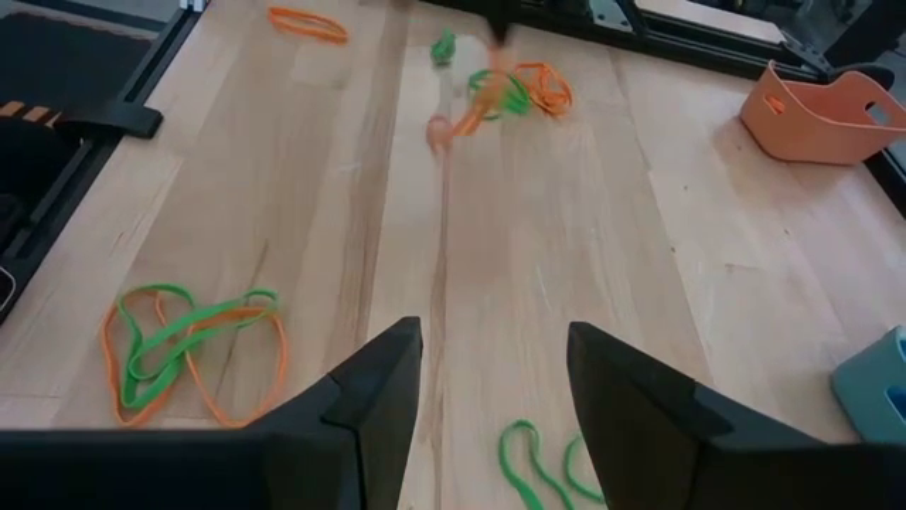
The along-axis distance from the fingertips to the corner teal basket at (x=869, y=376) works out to 6.2 inches.
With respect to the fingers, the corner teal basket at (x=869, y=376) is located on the right.
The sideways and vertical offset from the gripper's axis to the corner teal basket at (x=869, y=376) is 10.3 inches to the right and 4.8 inches down.
